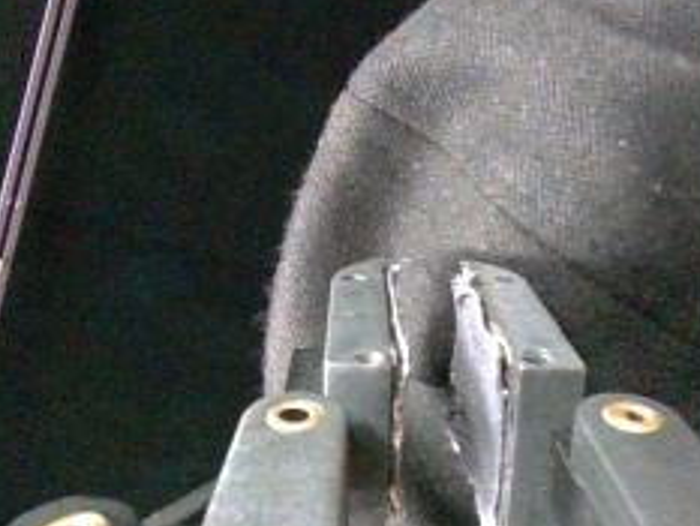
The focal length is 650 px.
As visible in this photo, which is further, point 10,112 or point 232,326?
point 232,326

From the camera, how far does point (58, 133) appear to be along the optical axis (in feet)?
3.525

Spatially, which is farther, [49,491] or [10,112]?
[49,491]

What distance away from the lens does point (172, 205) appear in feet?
3.828

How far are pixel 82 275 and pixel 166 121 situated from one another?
0.304 meters

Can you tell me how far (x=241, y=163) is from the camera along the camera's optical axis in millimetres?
1189

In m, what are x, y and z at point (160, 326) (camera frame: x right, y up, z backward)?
(-0.350, -0.117, -1.215)

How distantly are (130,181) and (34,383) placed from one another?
1.307 ft

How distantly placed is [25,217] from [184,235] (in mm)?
259

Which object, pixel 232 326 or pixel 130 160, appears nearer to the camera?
pixel 130 160

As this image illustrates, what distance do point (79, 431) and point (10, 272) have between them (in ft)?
1.102

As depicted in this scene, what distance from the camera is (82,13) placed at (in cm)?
104.3

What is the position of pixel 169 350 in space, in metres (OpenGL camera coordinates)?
(-0.338, -0.164, -1.233)

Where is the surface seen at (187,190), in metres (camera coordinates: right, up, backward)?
(-0.288, 0.128, -1.170)

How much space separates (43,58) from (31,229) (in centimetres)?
27.8

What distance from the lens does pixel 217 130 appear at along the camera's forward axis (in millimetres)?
1161

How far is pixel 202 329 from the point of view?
1243 millimetres

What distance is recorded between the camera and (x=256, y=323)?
1277mm

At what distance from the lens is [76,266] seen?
1.136 m

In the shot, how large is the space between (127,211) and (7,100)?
24.9 cm

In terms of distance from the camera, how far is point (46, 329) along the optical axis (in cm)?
114.5
